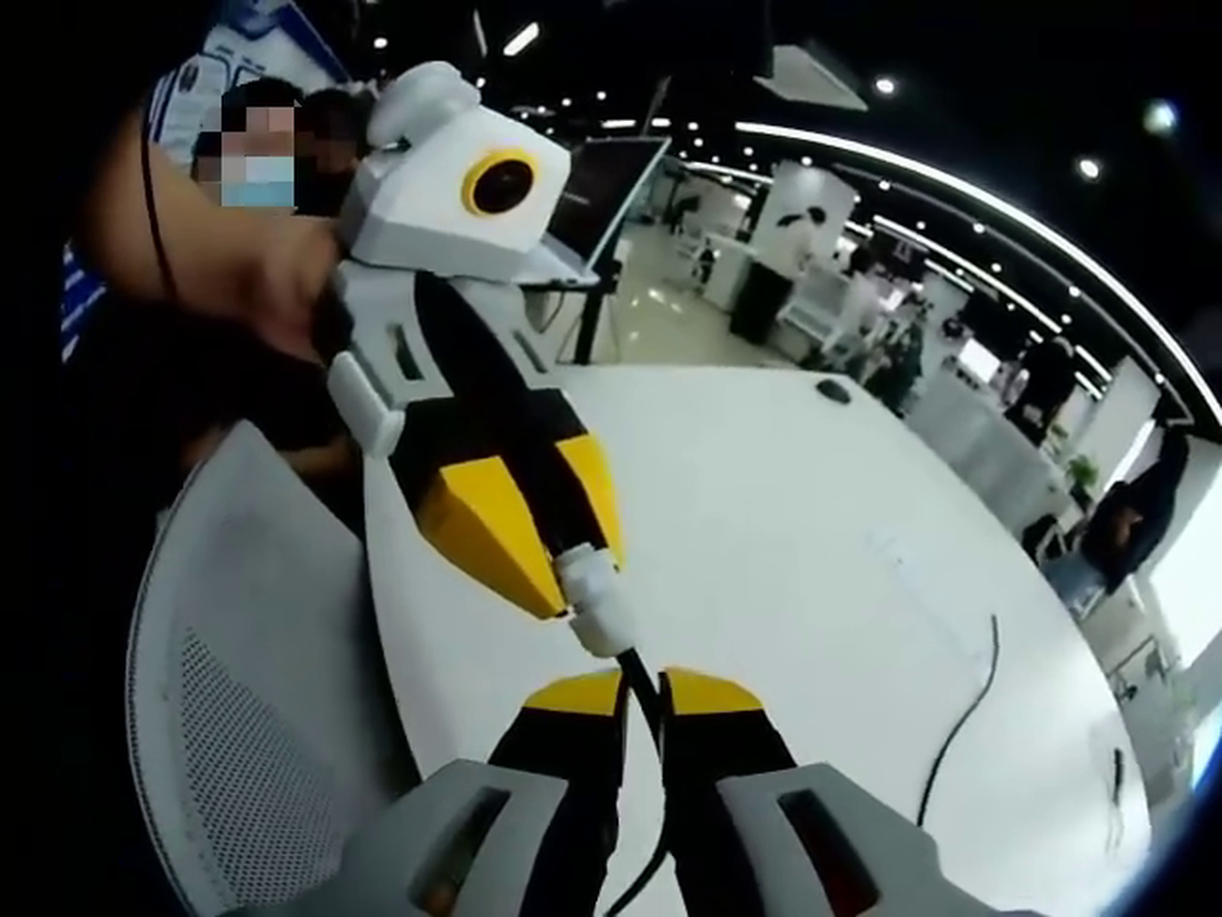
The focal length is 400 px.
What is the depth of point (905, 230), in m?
3.73
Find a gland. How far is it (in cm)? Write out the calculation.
Location: (590, 581)
Endpoints: (569, 609), (622, 593)
Apparent size = sqrt((622 - 569)^2 + (609 - 593)^2) = 55 px
Real size: about 1.5 cm
Distance = focal length * real size / apparent size = 400 * 1.5 / 55 = 10.9 cm
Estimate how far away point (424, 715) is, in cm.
21.7
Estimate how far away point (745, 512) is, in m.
0.47
